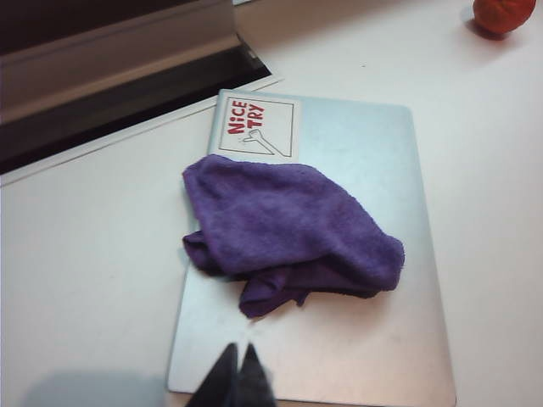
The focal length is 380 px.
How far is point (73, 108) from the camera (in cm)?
44.9
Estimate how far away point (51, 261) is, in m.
0.356
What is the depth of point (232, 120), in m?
0.428
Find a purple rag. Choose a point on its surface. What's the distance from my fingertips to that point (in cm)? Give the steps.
Where the fingertips would meet: pixel (241, 358), depth ~ 9.5 cm
Purple rag: pixel (285, 231), depth ~ 30.1 cm
Ahead = object depth - fingertip depth = 30.1 - 9.5 = 20.6 cm
Right of the fingertips ~ 1.5 cm
Down from the fingertips ~ -1.7 cm
Total distance = sqrt(ahead**2 + right**2 + down**2) = sqrt(20.6**2 + 1.5**2 + (-1.7)**2) = 20.7 cm
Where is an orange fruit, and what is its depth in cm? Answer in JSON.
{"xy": [498, 16], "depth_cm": 53.7}
